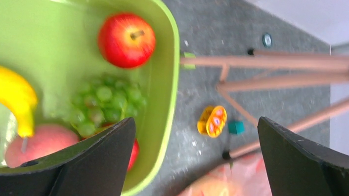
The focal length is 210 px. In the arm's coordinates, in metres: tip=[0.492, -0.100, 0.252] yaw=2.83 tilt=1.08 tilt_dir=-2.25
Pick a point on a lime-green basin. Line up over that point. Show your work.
Lime-green basin: at (169, 74)
Spot straight below the gripper: (115, 117)
Error right in the image ≈ 0.055 m
Error up in the image ≈ 0.063 m
Image right, in the arm's axes = (cos(yaw), sin(yaw)) = (cos(2.83), sin(2.83)) = (-0.952, 0.307)
Image up, in the arm's axes = (-sin(yaw), cos(yaw)) = (-0.307, -0.952)
Move = error right · image right + error up · image up = 0.055 · (-0.952, 0.307) + 0.063 · (-0.307, -0.952) = (-0.072, -0.043) m
Goal = tip + move = (0.492, -0.100) + (-0.072, -0.043) = (0.420, -0.143) m
Length of the move = √((-0.072)² + (-0.043)²) = 0.084 m
Lined up to begin with (within 0.02 m)? 0.084 ≥ 0.02, so no
